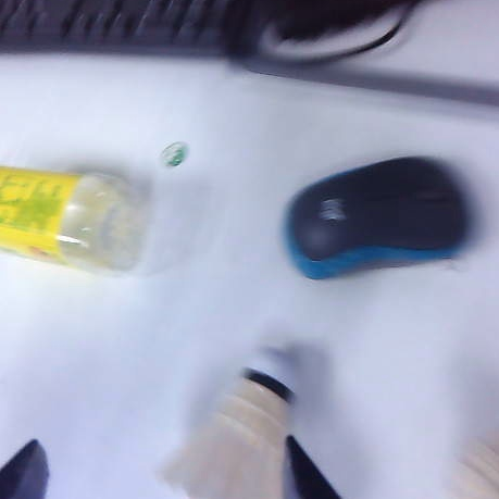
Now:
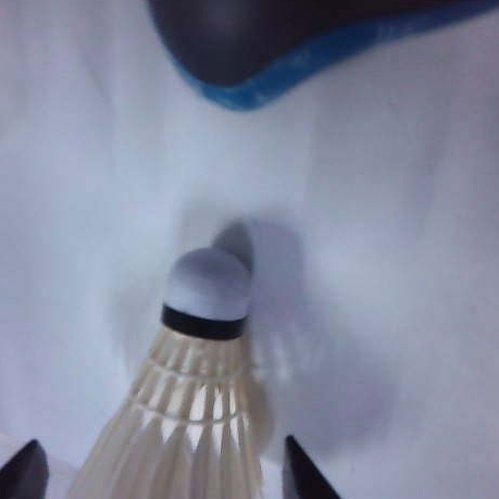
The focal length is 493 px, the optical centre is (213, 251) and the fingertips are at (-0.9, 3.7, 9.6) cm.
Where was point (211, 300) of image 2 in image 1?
[280, 369]
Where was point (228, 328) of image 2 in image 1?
[285, 391]
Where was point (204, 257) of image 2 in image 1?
[278, 348]
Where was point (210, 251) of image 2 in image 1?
[280, 349]
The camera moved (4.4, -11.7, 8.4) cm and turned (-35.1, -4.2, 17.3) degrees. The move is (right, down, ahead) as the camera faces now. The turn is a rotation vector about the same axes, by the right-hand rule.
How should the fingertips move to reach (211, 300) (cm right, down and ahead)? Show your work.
Match in image 1: (280, 369)
Lens distortion: small
With the camera's turn undone = (280, 369) rotated by (35.1, 4.2, -17.3) degrees = (309, 25)
Disparity in y = 25 - 300 = -275 px
Pixels from centre = 25 - 251 = -226 px
Depth = (focal length · move down - pixels from centre · move ahead) / disparity = (493 · (-11.7) - (-226) · 8.4) / (-275) = (-5768.1 - (-1898.4)) / (-275) = -3869.7 / (-275) = 14.1 cm
Right of the camera = (x - centre x) · depth / focal length = (211 - 213) · 14.1 / 493 = -0.1 cm
Down from the camera = (y - centre y) · depth / focal length = (300 - 251) · 14.1 / 493 = 1.4 cm
From the fingertips = (right, down, depth) - fingertips = (-0.1, 1.4, 14.1) - (-0.9, 3.7, 9.6) = (0.8, -2.3, 4.5) cm
Would closing now pinch that exact spot? no
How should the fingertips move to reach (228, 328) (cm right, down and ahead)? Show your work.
Match in image 1: (285, 391)
Lens distortion: small
With the camera's turn undone = (285, 391) rotated by (35.1, 4.2, -17.3) degrees = (318, 47)
Disparity in y = 47 - 328 = -281 px
Pixels from centre = 47 - 251 = -204 px
Depth = (focal length · move down - pixels from centre · move ahead) / disparity = (493 · (-11.7) - (-204) · 8.4) / (-281) = (-5768.1 - (-1713.6)) / (-281) = -4054.5 / (-281) = 14.4 cm
Right of the camera = (x - centre x) · depth / focal length = (228 - 213) · 14.4 / 493 = 0.4 cm
Down from the camera = (y - centre y) · depth / focal length = (328 - 251) · 14.4 / 493 = 2.2 cm
From the fingertips = (right, down, depth) - fingertips = (0.4, 2.2, 14.4) - (-0.9, 3.7, 9.6) = (1.3, -1.5, 4.8) cm
Would closing now pinch that exact spot? no
